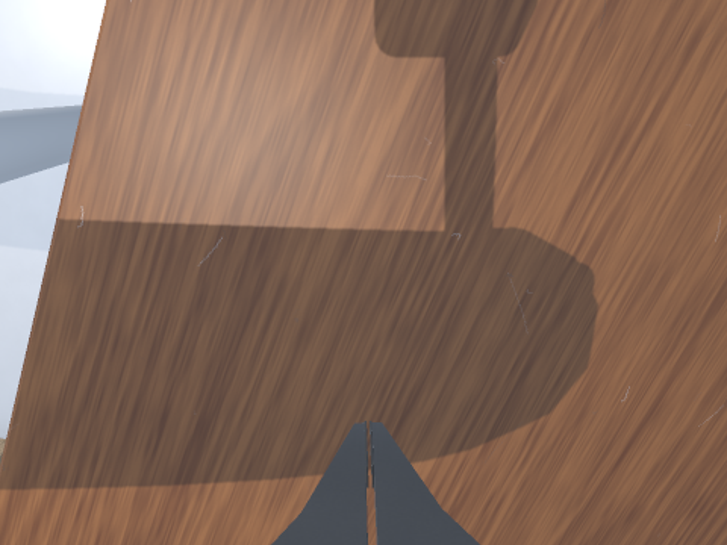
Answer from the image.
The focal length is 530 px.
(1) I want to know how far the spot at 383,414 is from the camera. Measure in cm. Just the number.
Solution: 29.6
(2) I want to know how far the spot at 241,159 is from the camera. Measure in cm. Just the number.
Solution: 24.3
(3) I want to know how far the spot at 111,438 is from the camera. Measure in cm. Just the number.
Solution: 28.3
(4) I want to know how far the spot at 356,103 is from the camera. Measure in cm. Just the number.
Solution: 24.1
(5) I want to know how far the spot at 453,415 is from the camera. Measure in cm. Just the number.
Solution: 30.1
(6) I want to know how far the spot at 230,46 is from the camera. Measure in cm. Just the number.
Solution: 22.8
